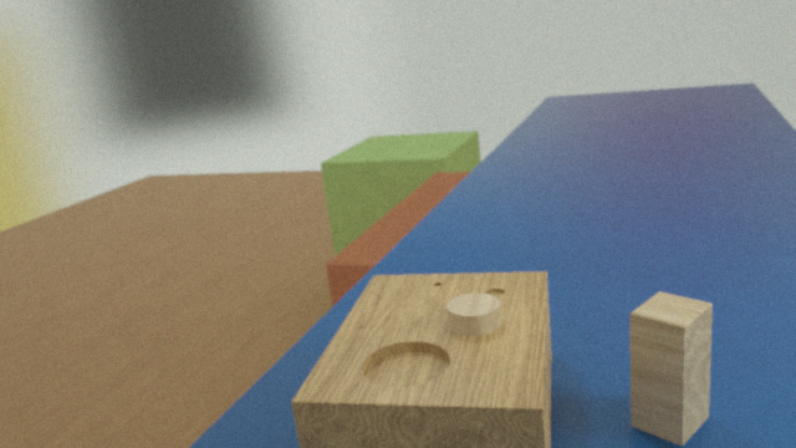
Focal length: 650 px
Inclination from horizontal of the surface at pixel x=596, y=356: 0°
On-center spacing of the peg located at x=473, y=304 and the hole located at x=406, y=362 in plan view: 6.3 centimeters
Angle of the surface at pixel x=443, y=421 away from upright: 0°
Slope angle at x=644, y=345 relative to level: 90°
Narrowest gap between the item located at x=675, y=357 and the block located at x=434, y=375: 5.1 centimeters
